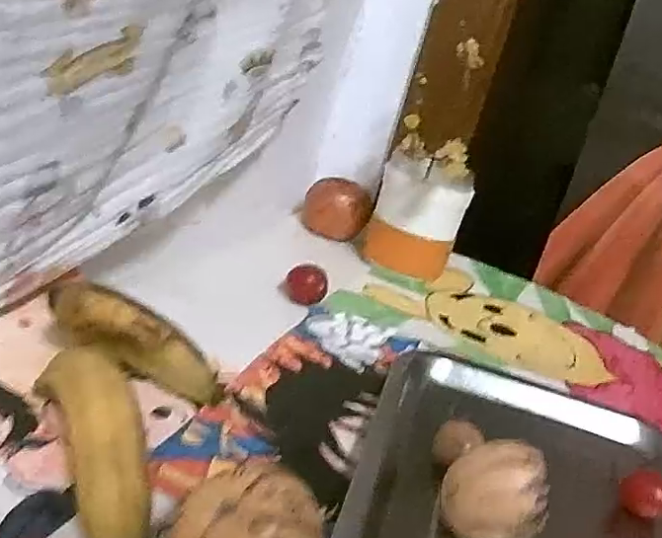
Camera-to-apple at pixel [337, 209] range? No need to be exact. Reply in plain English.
Looking through the camera, the apple at pixel [337, 209] is about 71 centimetres away.
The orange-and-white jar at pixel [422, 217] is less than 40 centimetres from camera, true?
No.
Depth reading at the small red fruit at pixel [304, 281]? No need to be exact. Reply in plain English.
Relative to the camera, the small red fruit at pixel [304, 281] sits at a depth of 55 centimetres.
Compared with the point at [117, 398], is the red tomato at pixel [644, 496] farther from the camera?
Yes.
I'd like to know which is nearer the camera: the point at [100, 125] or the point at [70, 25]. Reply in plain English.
Between the point at [100, 125] and the point at [70, 25], the lens is nearest to the point at [70, 25].
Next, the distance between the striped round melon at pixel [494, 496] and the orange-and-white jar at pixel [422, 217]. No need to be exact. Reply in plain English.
The direct distance between the striped round melon at pixel [494, 496] and the orange-and-white jar at pixel [422, 217] works out to 38 centimetres.
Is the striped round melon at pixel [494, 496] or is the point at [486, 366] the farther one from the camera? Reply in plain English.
For the striped round melon at pixel [494, 496] versus the point at [486, 366], the deeper object is the point at [486, 366].
